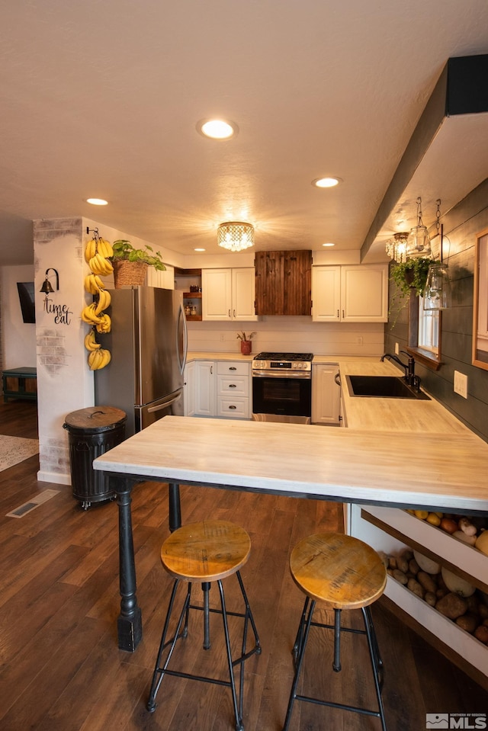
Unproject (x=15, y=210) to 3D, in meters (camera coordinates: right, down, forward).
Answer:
(-1.68, -1.14, 2.77)

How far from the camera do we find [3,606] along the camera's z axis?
190 cm

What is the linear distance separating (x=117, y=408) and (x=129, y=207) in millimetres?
1551

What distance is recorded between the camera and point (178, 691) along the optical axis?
1466 millimetres

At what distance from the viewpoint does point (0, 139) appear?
1640mm

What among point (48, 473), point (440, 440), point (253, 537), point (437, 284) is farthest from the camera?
point (48, 473)

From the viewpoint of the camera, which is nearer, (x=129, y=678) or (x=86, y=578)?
(x=129, y=678)

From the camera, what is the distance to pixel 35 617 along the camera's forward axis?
1.83m

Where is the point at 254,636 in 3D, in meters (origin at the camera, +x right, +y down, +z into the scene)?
(0.05, 1.24, 1.73)

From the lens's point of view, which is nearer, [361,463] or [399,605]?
[361,463]

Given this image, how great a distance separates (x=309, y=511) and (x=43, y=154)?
9.16ft

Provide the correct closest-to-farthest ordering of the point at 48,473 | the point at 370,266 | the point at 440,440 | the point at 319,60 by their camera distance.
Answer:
1. the point at 319,60
2. the point at 440,440
3. the point at 48,473
4. the point at 370,266

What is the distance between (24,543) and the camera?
95.8 inches

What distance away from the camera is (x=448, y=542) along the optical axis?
4.68 feet

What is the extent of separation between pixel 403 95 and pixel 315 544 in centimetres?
164

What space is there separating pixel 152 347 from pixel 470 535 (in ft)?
8.50

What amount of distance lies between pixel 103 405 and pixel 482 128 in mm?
3009

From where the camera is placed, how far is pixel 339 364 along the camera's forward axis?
4.20 m

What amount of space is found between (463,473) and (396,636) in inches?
37.9

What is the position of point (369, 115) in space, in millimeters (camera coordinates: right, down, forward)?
(480, -956, 1443)

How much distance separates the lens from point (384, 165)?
6.35 feet

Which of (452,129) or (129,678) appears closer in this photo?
(452,129)

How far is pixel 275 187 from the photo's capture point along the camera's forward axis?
2.27m
